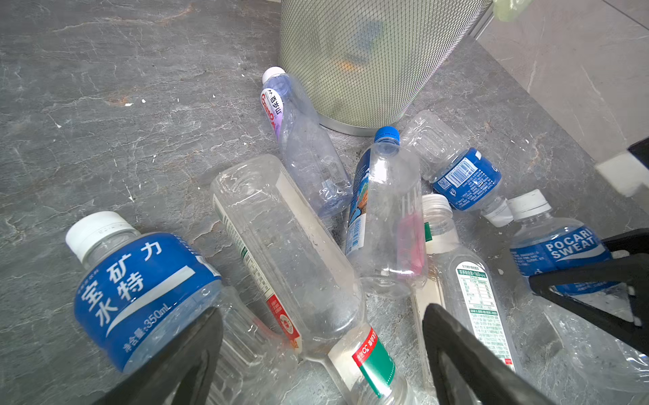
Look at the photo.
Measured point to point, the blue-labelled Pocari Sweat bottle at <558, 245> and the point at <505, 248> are 4.0 in apart.
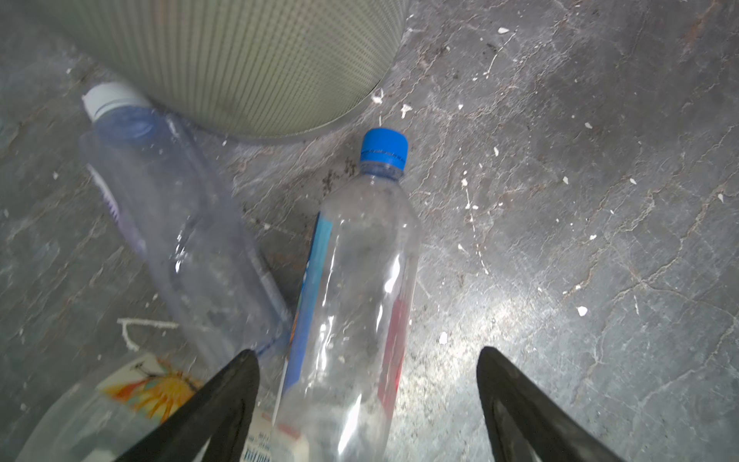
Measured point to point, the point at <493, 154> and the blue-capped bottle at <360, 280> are 6.0 in apart.
